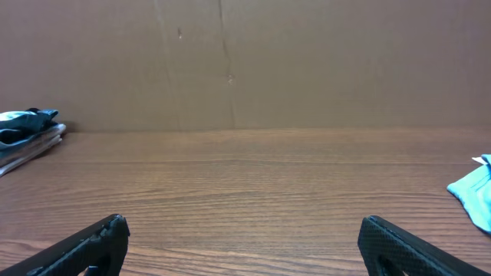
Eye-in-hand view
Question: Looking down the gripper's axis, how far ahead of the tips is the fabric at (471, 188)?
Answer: 23.0 centimetres.

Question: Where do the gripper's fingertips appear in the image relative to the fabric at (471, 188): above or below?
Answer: Below.

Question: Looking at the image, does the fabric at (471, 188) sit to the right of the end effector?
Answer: Yep.

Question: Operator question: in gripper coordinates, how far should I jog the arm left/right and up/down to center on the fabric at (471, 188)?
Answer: 33.6 centimetres to the right / 15.0 centimetres down.

